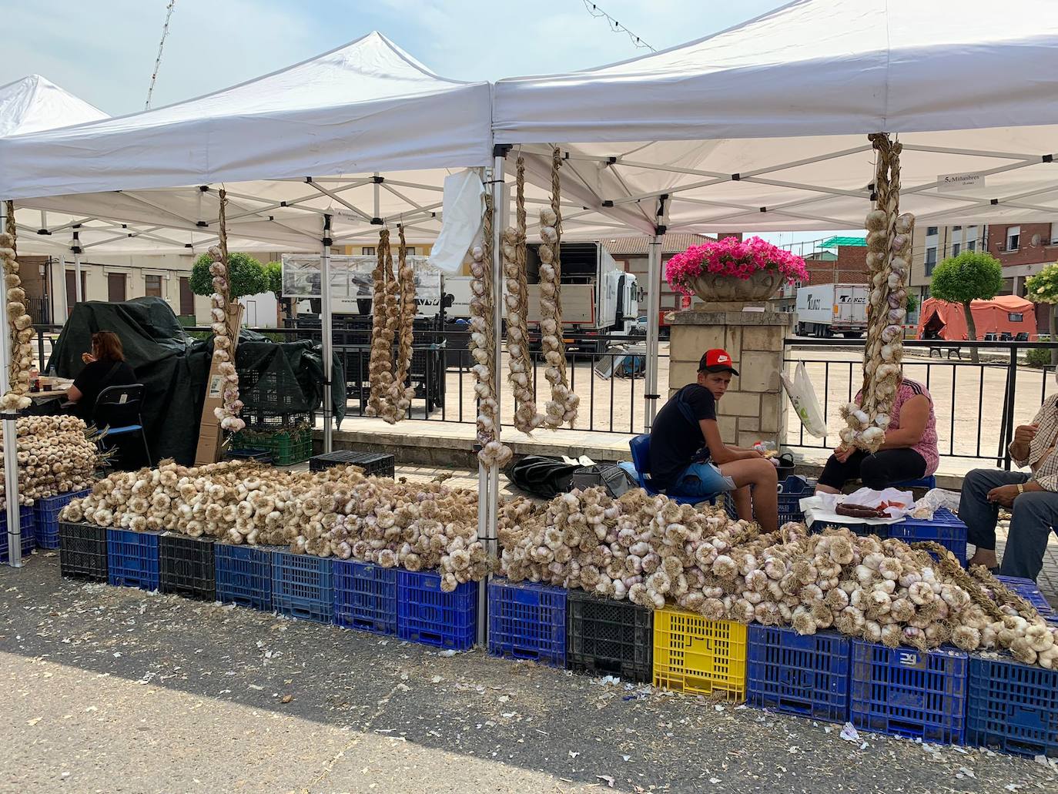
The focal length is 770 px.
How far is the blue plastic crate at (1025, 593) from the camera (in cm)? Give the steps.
Endpoints: (994, 575), (1057, 616)
Physical span ≈ 32.4 cm
Apparent span = sqrt((1057 - 994)^2 + (616 - 575)^2) = 75 px
Depth = focal length * physical span / apparent span = 770 * 32.4 / 75 = 332.6 cm
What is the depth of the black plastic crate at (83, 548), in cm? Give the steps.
Endpoints: (83, 523), (83, 580)
Physical span ≈ 34.2 cm
Apparent span = 580 - 523 = 57 px
Depth = focal length * physical span / apparent span = 770 * 34.2 / 57 = 462.0 cm
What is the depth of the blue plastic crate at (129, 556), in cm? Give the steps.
Endpoints: (132, 531), (132, 587)
Physical span ≈ 32.5 cm
Apparent span = 587 - 531 = 56 px
Depth = focal length * physical span / apparent span = 770 * 32.5 / 56 = 446.9 cm
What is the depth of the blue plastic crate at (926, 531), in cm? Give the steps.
Endpoints: (887, 528), (967, 560)
Physical span ≈ 41.5 cm
Apparent span = sqrt((967 - 887)^2 + (560 - 528)^2) = 86 px
Depth = focal length * physical span / apparent span = 770 * 41.5 / 86 = 371.6 cm
